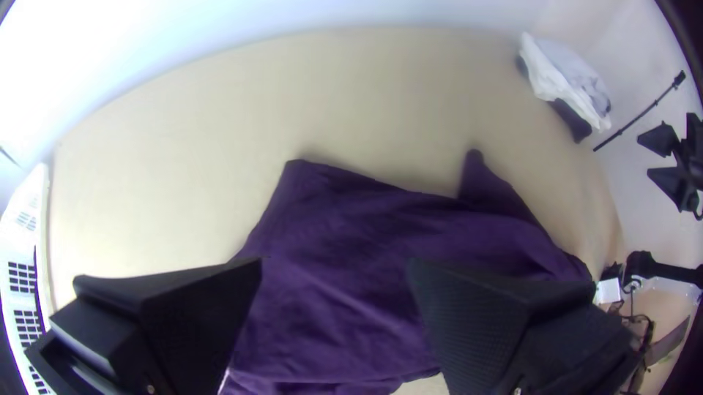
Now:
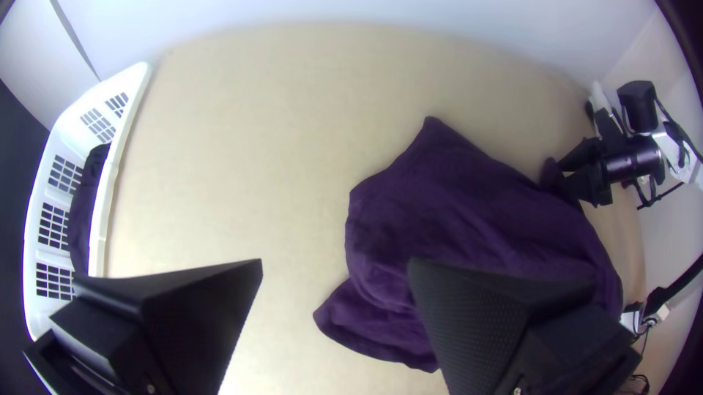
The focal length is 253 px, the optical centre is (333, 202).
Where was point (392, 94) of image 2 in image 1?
[250, 141]
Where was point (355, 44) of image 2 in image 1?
[213, 85]
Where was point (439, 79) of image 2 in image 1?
[311, 97]
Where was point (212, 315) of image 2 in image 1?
on the gripper
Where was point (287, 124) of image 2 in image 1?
[150, 214]
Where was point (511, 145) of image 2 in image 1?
[413, 154]
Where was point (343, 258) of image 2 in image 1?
hidden
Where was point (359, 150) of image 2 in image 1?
[218, 227]
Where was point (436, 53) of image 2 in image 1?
[310, 63]
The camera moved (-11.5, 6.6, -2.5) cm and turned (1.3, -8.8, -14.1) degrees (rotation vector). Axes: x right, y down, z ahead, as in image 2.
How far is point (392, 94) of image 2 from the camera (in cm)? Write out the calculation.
In image 1: (250, 141)
Lens distortion: too large to triangulate
Depth by eye ≈ 31.9 cm
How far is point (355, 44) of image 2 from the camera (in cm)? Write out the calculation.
In image 1: (213, 85)
Lens distortion: too large to triangulate
Depth by eye ≈ 35.5 cm
